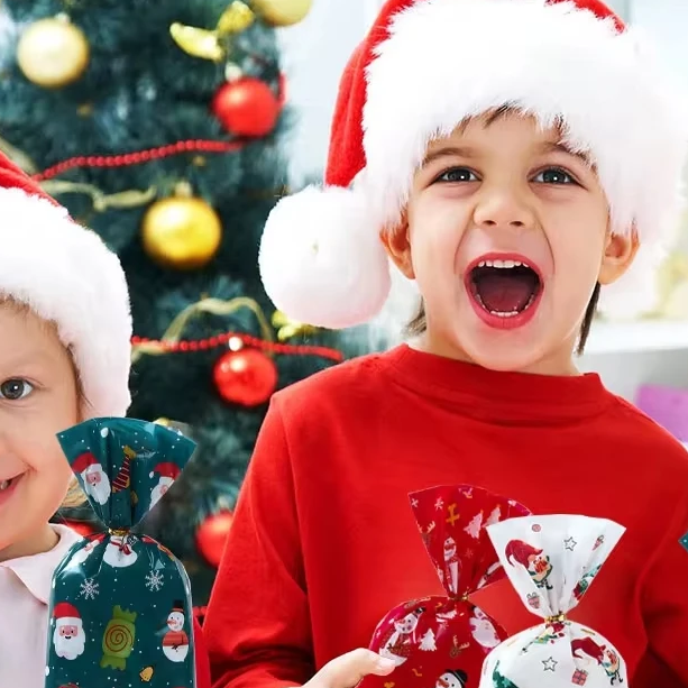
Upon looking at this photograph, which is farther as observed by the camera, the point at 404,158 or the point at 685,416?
the point at 685,416

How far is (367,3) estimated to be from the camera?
3.18 m

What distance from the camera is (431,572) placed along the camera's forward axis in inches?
53.7

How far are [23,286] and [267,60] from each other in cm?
141

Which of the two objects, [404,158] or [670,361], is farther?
[670,361]

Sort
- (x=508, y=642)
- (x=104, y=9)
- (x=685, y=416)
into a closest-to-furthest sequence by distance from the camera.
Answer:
(x=508, y=642) → (x=104, y=9) → (x=685, y=416)

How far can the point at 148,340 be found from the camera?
8.51 feet

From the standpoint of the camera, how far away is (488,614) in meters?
1.33

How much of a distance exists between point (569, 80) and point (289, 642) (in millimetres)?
537

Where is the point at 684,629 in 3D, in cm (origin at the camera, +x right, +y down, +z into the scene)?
(29, 24, 137)

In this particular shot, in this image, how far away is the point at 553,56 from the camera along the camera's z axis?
1386 mm

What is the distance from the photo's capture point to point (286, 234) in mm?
1534

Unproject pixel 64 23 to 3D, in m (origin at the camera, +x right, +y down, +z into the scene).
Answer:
(-0.44, -0.51, 2.56)

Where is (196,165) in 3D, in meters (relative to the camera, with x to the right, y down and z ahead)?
(-0.23, -0.28, 2.59)

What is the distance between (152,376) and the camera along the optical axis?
2632 mm

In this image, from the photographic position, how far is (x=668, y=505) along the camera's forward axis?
4.62 feet

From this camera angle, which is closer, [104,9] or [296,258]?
[296,258]

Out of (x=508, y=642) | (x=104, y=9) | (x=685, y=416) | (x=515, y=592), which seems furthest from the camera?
(x=685, y=416)

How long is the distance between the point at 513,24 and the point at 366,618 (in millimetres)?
531

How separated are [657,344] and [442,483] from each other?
2020 millimetres

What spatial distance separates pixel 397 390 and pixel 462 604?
1.04 ft

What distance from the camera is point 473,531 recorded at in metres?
1.17

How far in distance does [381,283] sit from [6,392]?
39 cm
